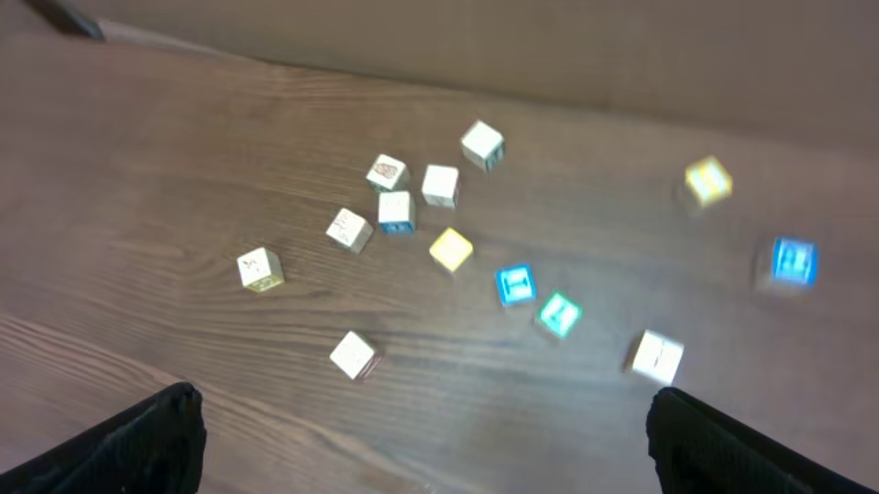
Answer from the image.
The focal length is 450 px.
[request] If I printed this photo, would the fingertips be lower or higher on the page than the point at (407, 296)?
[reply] lower
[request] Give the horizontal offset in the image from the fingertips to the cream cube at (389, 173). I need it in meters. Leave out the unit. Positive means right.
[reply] -0.048
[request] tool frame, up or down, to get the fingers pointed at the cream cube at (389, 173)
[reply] down
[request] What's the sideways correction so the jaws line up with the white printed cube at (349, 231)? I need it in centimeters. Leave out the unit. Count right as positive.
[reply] -8.5
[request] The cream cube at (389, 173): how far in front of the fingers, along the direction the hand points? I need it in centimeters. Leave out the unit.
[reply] 36.0
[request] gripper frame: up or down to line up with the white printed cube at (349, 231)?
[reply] down
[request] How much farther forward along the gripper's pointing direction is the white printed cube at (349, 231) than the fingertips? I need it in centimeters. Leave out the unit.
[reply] 32.5
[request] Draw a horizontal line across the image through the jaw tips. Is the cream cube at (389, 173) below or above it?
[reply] above
